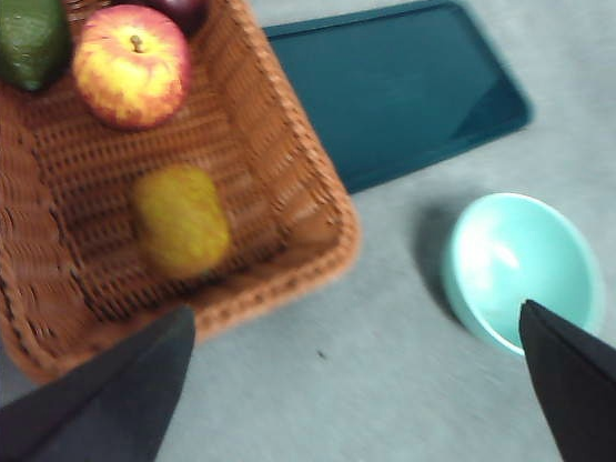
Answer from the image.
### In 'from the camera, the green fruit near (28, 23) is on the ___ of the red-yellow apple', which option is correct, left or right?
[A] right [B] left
[B] left

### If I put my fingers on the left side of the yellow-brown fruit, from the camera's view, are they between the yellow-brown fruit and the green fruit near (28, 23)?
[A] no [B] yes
[B] yes

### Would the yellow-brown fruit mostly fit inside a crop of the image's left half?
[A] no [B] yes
[B] yes

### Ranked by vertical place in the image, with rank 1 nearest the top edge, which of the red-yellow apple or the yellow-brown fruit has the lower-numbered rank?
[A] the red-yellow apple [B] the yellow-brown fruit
[A] the red-yellow apple

